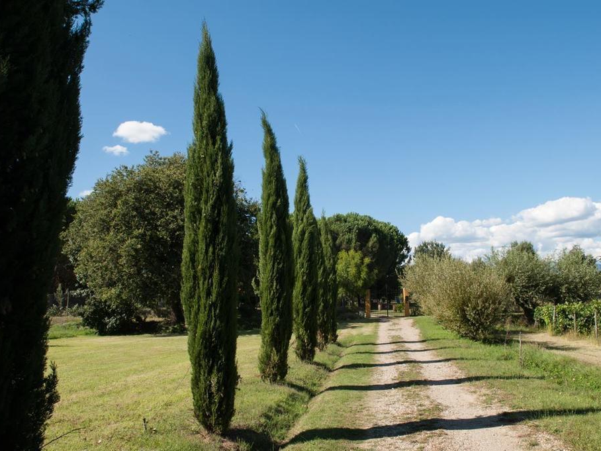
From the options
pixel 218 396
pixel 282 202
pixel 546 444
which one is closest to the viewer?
pixel 546 444

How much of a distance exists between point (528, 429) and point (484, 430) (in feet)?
2.04

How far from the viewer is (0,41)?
3.26 meters

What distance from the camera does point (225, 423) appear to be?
268 inches

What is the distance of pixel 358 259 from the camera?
46371 millimetres

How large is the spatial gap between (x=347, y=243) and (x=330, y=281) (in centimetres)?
3102

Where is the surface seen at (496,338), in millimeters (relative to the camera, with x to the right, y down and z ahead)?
(8881, 5109, 19707)

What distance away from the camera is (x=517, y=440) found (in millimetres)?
5987

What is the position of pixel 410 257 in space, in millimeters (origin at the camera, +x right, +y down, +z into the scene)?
(16578, 4911, 65949)

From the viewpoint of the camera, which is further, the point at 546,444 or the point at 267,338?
the point at 267,338

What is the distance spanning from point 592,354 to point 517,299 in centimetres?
1459

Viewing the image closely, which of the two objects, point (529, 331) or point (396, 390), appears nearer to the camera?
point (396, 390)

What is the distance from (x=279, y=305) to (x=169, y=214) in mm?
18580

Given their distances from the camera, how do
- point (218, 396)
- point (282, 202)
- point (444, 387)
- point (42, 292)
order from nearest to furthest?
point (42, 292)
point (218, 396)
point (444, 387)
point (282, 202)

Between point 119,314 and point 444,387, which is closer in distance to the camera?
point 444,387

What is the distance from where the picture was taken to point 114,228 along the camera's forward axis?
2861 centimetres

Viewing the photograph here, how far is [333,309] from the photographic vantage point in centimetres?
2203

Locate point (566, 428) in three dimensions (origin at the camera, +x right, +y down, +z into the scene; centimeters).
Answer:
(372, 284, 605)

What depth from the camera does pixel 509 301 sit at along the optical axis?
66.0 feet

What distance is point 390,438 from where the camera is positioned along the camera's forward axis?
6.70 metres

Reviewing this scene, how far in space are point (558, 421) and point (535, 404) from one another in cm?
121

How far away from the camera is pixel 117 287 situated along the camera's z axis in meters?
27.8

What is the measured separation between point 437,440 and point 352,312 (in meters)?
42.0
